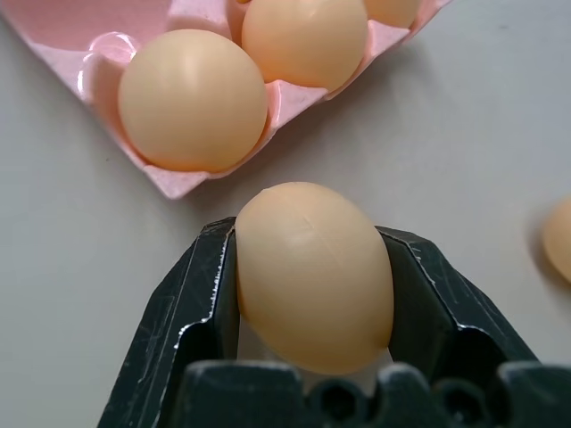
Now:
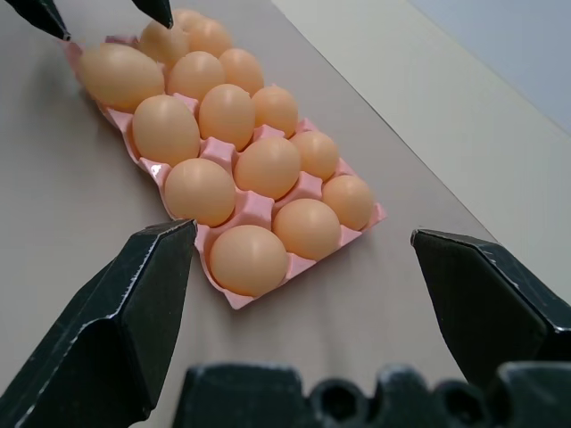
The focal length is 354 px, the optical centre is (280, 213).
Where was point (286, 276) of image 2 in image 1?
[271, 126]
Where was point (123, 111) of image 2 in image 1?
out of view
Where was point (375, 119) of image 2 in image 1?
out of view
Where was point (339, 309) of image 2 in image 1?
[383, 176]
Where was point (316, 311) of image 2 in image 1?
[343, 184]
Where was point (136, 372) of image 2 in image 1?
on the gripper
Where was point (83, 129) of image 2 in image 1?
out of view
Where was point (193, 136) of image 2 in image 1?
out of view
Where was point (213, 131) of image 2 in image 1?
out of view
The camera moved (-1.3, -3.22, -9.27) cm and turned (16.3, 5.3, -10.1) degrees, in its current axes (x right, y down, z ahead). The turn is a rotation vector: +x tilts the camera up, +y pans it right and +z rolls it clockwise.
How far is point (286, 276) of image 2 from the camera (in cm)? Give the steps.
Same point in image 1: (271, 126)
Lens distortion: small
With the camera's turn undone = (271, 126) rotated by (-16.3, -5.3, 10.1) degrees = (245, 225)
Shift in y = 225 - 276 = -51 px
Pixels from centre = 225 - 213 = 12 px
Depth = (focal length × move down - pixels from centre × move ahead) / shift = (354 × (-3.22) - 12 × (-9.27)) / (-51) = (-1139.88 - (-111.24)) / (-51) = -1028.64 / (-51) = 20.2 cm
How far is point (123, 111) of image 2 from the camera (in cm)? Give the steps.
Same point in image 1: out of view, so can't triangulate
Depth by eye ≈ 22.9 cm
